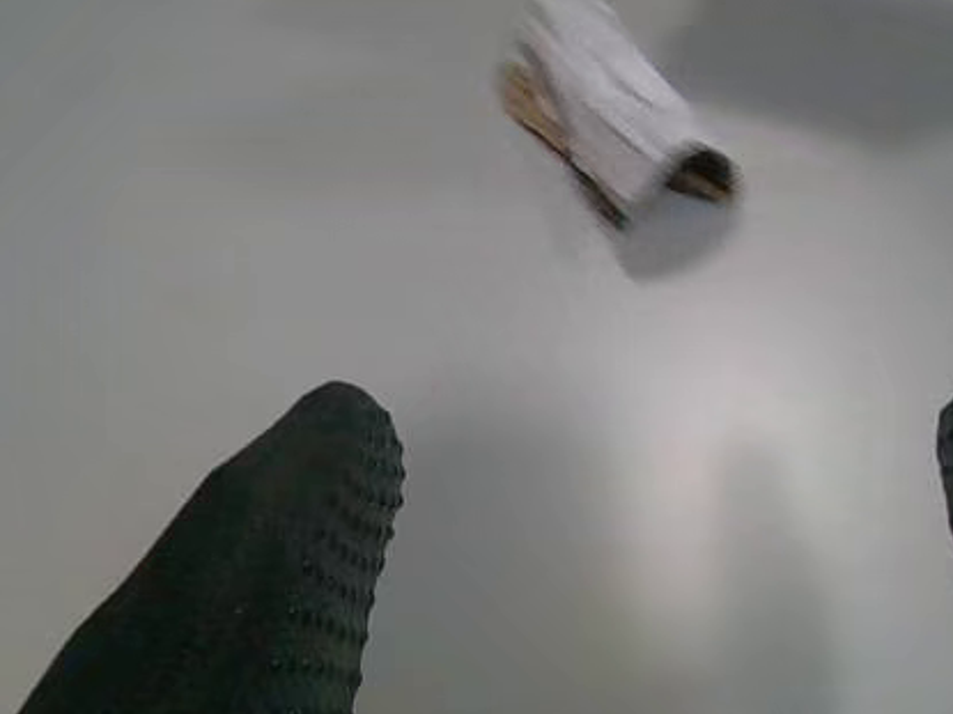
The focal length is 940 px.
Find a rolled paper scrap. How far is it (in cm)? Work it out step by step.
Pixel: (611, 109)
Opposite edges: (559, 155), (659, 75)
Apparent size = √((659 − 559)² + (155 − 75)²) = 128 px
Actual size ≈ 3.6 cm
Depth = focal length × actual size ÷ apparent size = 940 × 3.6 ÷ 128 = 26.4 cm
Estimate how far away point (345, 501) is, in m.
0.083
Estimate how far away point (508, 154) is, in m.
0.276
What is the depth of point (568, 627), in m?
0.187
